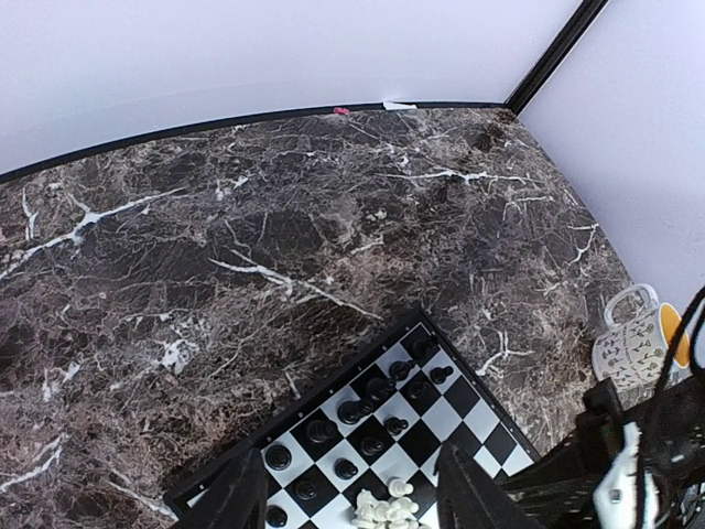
Q: Is pixel [639, 263] set back farther from the camera than pixel [152, 79]?
A: yes
Q: is pixel [453, 174] closer than 700 mm to the camera
A: yes
Q: what depth is pixel [219, 419] at
Answer in a sentence.
A: I'd say 271 mm.
Q: what is distance of pixel [250, 287] to the camera
Tell me briefly.
A: 333 mm or so.
